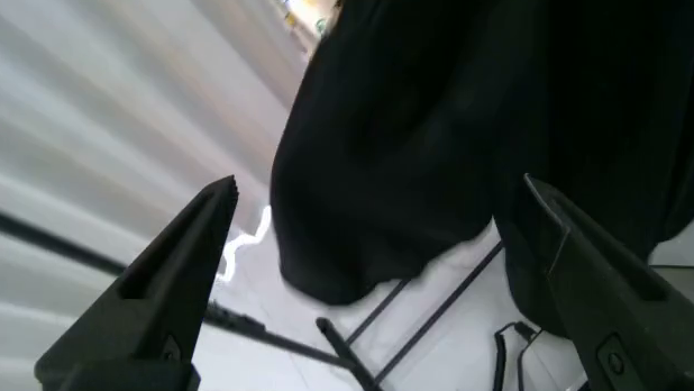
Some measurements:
Tell me how far into the scene the point at column 193, row 83 sits, measured from the camera.
Answer:
108.9 cm
Checking: how far is the point at column 129, row 233 from my camera right now?
Answer:
119.9 cm
What distance separates the point at column 25, row 175 from the camera?
Answer:
91.9 cm
